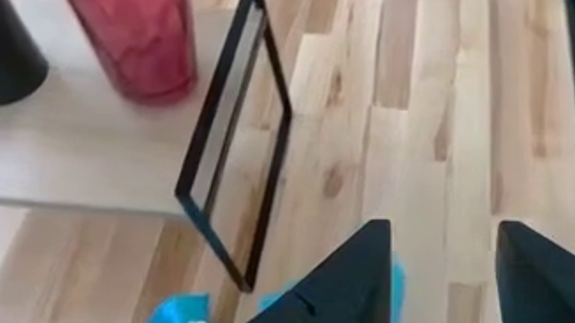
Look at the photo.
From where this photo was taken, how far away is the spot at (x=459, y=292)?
The depth is 48.7 cm.
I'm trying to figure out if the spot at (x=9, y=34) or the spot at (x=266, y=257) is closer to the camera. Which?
The closer one is the spot at (x=9, y=34).
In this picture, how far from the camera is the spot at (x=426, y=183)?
The camera is 55.0 cm from the spot at (x=426, y=183).
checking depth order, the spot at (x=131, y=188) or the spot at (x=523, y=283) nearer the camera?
The spot at (x=523, y=283), it seems.
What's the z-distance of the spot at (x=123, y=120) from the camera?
I'd say 45.3 cm.
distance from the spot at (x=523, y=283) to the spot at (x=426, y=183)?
approx 47.8 cm
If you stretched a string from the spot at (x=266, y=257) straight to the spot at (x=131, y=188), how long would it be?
The distance is about 16.1 cm.
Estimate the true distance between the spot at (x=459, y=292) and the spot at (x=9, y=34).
I get 40.2 cm.
